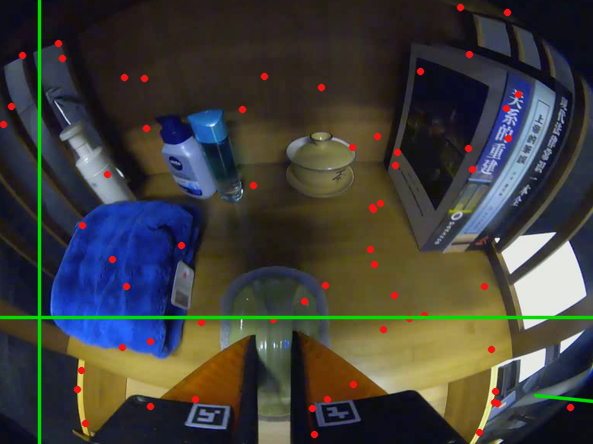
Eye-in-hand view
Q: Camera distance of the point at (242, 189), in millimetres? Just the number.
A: 348
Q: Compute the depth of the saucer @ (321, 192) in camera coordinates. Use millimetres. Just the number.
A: 324
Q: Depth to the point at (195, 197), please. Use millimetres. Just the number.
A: 350
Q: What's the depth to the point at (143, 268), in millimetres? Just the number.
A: 201
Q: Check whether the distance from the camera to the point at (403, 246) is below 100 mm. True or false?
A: false
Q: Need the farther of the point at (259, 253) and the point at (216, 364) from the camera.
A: point at (259, 253)
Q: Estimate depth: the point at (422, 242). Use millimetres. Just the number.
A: 271
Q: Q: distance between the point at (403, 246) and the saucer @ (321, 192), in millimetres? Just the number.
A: 131
